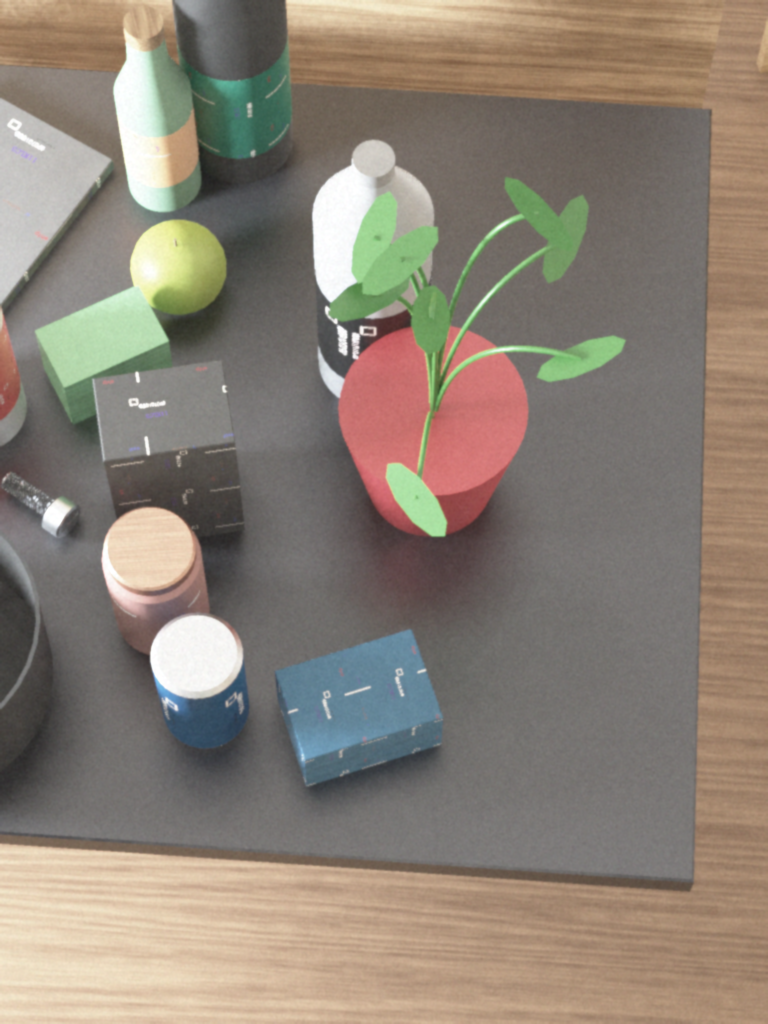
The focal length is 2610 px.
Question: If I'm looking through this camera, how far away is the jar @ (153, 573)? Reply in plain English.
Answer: The jar @ (153, 573) lies at roughly 1.89 meters from the camera.

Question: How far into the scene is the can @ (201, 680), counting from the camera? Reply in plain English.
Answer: The estimated depth of the can @ (201, 680) from the camera is 1.87 meters.

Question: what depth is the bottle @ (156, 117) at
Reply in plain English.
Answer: Judging by eye, the bottle @ (156, 117) is 2.04 meters from the camera.

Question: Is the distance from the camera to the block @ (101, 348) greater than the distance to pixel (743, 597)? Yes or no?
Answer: no

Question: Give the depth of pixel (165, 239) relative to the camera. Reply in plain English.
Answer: The distance between the lens and pixel (165, 239) is 2.08 meters.

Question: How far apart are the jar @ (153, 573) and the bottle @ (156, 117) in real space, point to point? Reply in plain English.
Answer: The jar @ (153, 573) and the bottle @ (156, 117) are 0.38 meters apart.

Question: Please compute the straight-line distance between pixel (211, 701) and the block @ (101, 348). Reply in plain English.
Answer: The estimated distance from the block @ (101, 348) to pixel (211, 701) is 0.32 meters.

